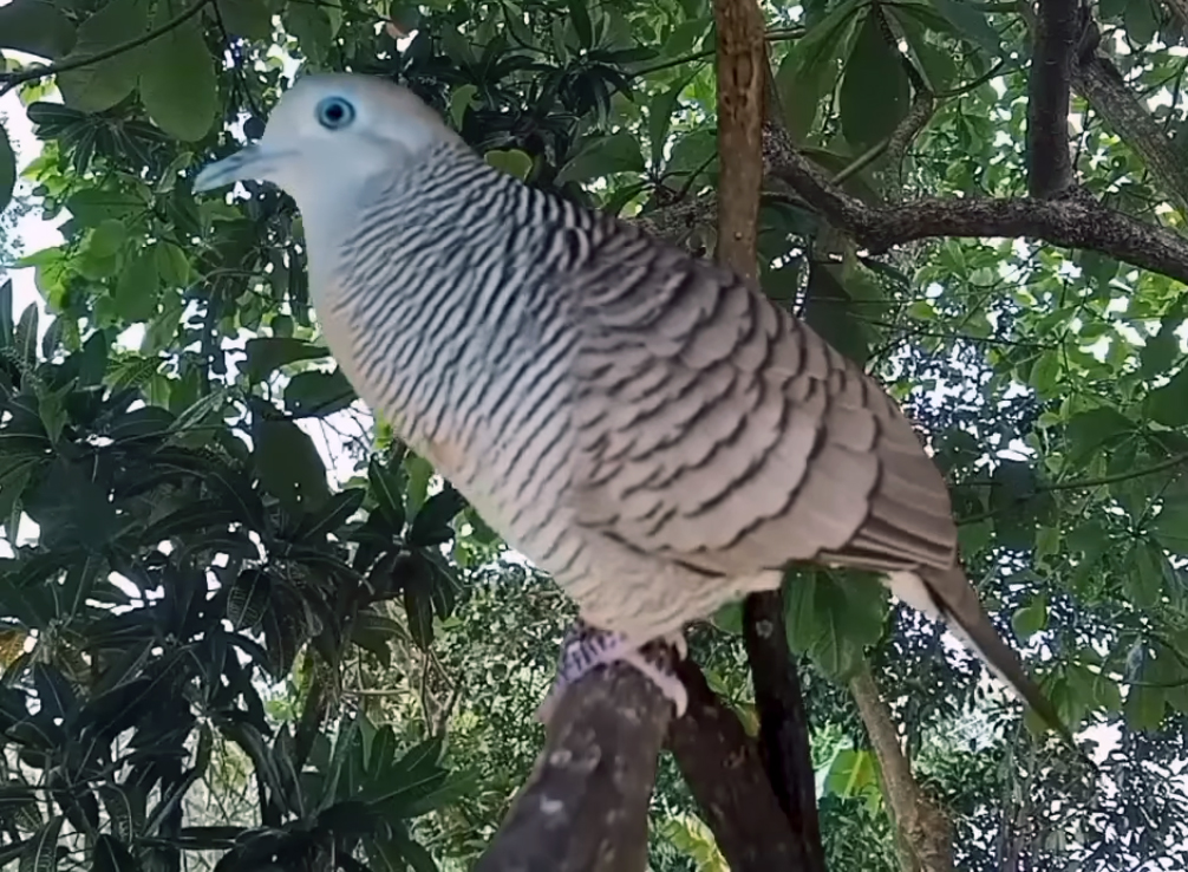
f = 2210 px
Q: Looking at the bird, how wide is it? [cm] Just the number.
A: 5.5
